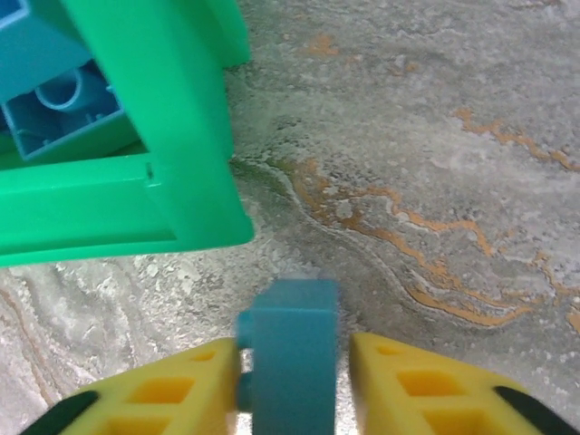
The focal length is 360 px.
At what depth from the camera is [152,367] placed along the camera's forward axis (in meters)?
0.072

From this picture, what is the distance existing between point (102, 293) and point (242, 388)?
2.47 inches

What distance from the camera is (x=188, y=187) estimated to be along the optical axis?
0.062 metres

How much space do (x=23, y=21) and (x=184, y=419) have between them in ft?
0.253

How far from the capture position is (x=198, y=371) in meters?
0.071

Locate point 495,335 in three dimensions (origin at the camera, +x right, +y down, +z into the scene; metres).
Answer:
(0.059, 0.034, 0.102)

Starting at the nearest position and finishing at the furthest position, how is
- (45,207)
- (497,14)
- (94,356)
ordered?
(45,207) < (497,14) < (94,356)

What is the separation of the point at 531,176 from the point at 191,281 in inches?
4.18

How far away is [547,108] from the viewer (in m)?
0.098

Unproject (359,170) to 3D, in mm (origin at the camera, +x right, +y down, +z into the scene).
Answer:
(20, -14, 106)

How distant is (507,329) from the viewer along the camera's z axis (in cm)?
10.1

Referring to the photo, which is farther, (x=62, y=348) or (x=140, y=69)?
(x=62, y=348)

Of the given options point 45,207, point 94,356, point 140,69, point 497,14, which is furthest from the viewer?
point 94,356

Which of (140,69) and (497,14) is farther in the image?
(497,14)

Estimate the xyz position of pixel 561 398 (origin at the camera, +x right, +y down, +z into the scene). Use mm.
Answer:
(77, 51, 100)

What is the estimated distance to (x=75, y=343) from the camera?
12.0cm

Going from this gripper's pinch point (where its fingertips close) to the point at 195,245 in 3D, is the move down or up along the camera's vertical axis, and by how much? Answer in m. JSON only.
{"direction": "up", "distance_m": 0.030}

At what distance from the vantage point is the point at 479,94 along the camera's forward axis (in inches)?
3.95

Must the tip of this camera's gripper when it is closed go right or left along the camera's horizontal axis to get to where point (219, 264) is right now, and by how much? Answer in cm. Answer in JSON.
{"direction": "left", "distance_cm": 2.4}

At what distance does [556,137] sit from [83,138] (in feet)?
0.421

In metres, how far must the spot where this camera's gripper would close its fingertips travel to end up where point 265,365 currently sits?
0.016

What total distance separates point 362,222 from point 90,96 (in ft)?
0.268

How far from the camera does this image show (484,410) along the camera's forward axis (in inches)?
2.26

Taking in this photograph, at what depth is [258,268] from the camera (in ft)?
0.363

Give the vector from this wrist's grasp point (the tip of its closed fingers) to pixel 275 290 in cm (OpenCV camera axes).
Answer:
(-0.5, -1.6, 0.3)

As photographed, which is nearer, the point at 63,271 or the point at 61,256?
the point at 61,256

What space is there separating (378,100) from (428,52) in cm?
1.9
